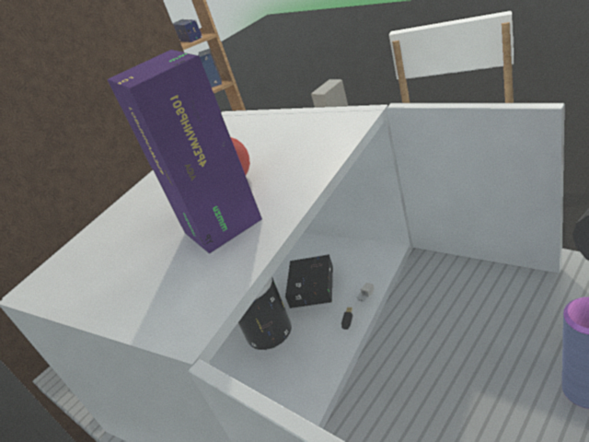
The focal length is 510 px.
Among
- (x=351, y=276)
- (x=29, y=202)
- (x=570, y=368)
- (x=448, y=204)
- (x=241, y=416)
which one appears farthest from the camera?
(x=29, y=202)

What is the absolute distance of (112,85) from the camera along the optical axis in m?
0.505

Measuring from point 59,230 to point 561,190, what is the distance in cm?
85.3

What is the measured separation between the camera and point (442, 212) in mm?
807

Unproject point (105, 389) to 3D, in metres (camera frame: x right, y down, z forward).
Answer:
(-0.227, 0.202, 0.618)

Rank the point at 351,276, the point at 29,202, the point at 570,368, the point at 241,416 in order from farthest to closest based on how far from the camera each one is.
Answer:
the point at 29,202 > the point at 351,276 > the point at 570,368 > the point at 241,416

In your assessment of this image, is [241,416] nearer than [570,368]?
Yes

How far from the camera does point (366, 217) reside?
35.01 inches

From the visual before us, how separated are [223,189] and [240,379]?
0.327 m

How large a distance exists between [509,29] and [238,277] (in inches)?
64.19

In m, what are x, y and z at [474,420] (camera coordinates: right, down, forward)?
(0.215, 0.239, 0.616)

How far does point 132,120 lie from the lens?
0.520m

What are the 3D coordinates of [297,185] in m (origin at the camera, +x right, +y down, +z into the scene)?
(0.004, -0.044, 0.637)

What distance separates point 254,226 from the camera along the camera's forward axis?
23.20 inches

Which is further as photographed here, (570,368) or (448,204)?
(448,204)

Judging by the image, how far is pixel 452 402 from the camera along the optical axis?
0.642 meters

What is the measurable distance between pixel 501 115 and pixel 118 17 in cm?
72.9

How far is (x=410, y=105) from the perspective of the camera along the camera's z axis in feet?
2.391

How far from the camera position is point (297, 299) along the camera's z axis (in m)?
0.822

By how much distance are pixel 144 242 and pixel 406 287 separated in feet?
1.372

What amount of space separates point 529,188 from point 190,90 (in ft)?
1.548

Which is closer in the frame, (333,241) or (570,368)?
(570,368)

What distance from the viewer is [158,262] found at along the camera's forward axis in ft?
1.918
